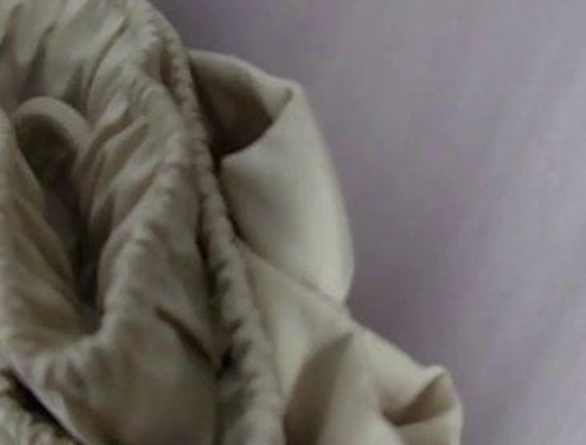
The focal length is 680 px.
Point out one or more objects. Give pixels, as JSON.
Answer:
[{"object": "cream-beige soft cloth garment", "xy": [18, 290]}]

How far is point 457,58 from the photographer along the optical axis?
0.134 m

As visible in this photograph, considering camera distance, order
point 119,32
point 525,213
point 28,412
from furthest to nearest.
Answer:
point 525,213
point 119,32
point 28,412

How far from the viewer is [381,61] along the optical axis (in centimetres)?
13.9

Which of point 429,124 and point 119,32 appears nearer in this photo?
point 119,32

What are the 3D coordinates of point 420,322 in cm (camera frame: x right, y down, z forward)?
(2.7, 2.0, 13.6)

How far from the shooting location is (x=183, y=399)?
7.5cm

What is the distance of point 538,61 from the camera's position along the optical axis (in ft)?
0.422

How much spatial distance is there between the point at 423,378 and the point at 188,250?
0.112 feet

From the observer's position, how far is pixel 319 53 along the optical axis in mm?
143

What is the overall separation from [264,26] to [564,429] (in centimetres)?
10.9

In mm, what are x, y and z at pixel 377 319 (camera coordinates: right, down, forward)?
(18, 20, 139)

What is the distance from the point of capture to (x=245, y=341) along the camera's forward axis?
0.077 m

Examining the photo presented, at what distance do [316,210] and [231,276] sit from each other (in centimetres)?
1.6

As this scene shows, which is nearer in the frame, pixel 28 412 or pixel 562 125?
pixel 28 412

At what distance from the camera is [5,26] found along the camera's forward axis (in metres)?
0.114

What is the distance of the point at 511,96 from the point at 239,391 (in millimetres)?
88

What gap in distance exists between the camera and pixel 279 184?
0.300 ft
